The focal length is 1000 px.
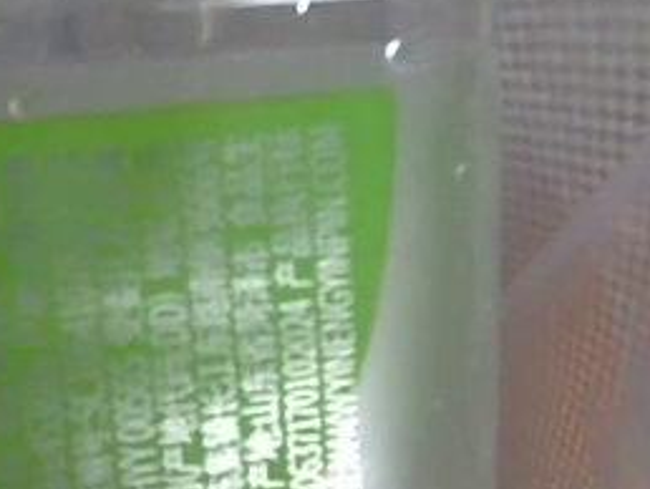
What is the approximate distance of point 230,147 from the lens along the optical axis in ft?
0.18

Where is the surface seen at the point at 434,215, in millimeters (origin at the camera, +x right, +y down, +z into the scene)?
(6, -1, 60)

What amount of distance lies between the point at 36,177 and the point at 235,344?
1.4 cm

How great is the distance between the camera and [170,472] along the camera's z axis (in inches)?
2.11

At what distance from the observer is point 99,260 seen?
0.171ft

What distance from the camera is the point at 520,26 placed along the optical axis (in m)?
0.14

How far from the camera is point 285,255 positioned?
0.182 ft

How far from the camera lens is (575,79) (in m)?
0.14

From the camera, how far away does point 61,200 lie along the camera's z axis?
0.05 meters

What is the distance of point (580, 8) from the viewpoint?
5.27 inches

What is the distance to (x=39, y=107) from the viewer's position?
5.1 centimetres

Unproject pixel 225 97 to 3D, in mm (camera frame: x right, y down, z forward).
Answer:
(-5, -8, 54)

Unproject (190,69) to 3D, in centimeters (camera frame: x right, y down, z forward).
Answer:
(-0.7, -0.9, 5.4)
